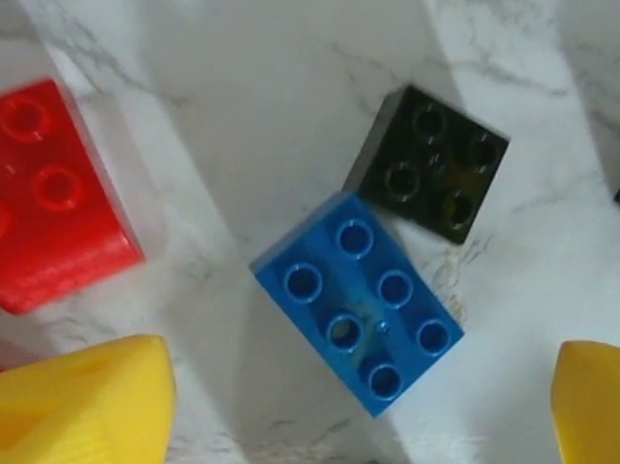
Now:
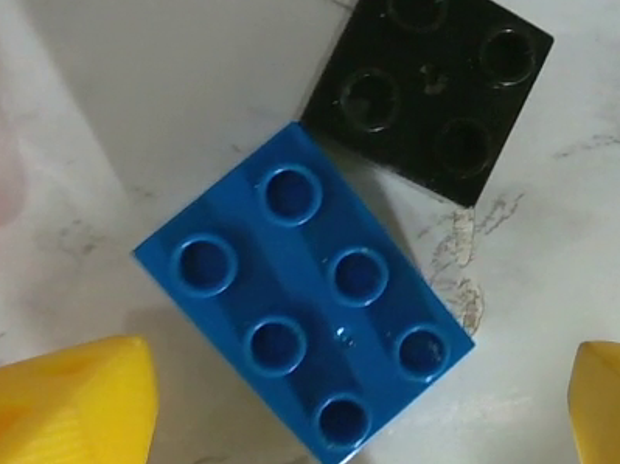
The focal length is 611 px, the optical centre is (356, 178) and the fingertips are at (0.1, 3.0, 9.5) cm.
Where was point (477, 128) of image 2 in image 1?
[465, 197]
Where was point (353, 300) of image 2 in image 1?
[391, 304]
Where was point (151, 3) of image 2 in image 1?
[251, 113]
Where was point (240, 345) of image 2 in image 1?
[322, 333]
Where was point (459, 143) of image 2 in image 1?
[453, 206]
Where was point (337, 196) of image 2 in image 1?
[381, 239]
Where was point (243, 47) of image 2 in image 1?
[310, 141]
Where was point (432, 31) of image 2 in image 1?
[438, 139]
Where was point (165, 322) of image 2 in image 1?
[257, 325]
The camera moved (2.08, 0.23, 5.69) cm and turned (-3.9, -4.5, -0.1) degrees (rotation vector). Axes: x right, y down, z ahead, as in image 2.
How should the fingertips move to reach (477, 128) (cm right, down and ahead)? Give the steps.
In image 1: (465, 197)
Lens distortion: small
Without the rotation = (465, 197) rotated by (3.9, 4.5, 0.1) degrees = (515, 156)
Parallax in x = 515 - 477 = 38 px
Pixels from centre = 515 - 356 = 159 px
Depth = (focal length · move right - pixels from centre · move ahead) / parallax = (611 · 2.08 - 159 · 5.69) / 38 = (1270.88 - 904.71) / 38 = 366.17 / 38 = 9.6 cm
Right of the camera = (x - centre x) · depth / focal length = (477 - 356) · 9.6 / 611 = 1.9 cm
Down from the camera = (y - centre y) · depth / focal length = (128 - 178) · 9.6 / 611 = -0.8 cm
Offset = (right, down, depth) - fingertips = (1.9, -0.8, 9.6) - (0.1, 3.0, 9.5) = (1.8, -3.8, 0.1) cm
Would closing now pinch that exact spot? no
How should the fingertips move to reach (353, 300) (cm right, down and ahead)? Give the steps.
In image 1: (391, 304)
Lens distortion: small
Without the rotation = (391, 304) rotated by (3.9, 4.5, 0.1) degrees = (439, 262)
Parallax in x = 439 - 353 = 86 px
Pixels from centre = 439 - 356 = 83 px
Depth = (focal length · move right - pixels from centre · move ahead) / parallax = (611 · 2.08 - 83 · 5.69) / 86 = (1270.88 - 472.27) / 86 = 798.61 / 86 = 9.3 cm
Right of the camera = (x - centre x) · depth / focal length = (353 - 356) · 9.3 / 611 = 0.0 cm
Down from the camera = (y - centre y) · depth / focal length = (300 - 178) · 9.3 / 611 = 1.9 cm
Offset = (right, down, depth) - fingertips = (0.0, 1.9, 9.3) - (0.1, 3.0, 9.5) = (-0.1, -1.1, -0.2) cm
Would closing now pinch that exact spot? maybe
